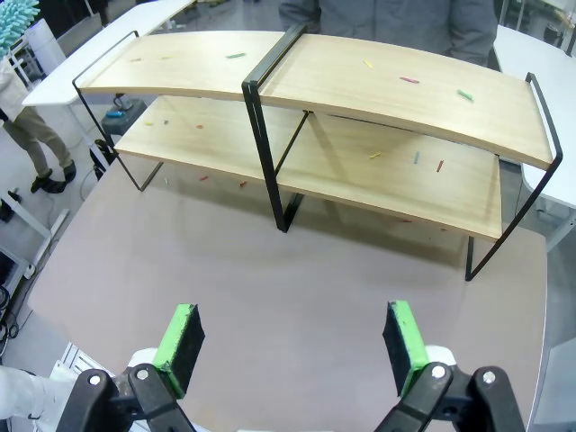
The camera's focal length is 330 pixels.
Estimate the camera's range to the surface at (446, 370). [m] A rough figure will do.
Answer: 0.09
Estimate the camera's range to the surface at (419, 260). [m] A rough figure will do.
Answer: 0.61
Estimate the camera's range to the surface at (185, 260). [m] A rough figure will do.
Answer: 0.67
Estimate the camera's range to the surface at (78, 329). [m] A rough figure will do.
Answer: 0.60
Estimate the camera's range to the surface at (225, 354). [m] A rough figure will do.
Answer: 0.56
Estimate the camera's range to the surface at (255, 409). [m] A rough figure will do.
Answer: 0.50
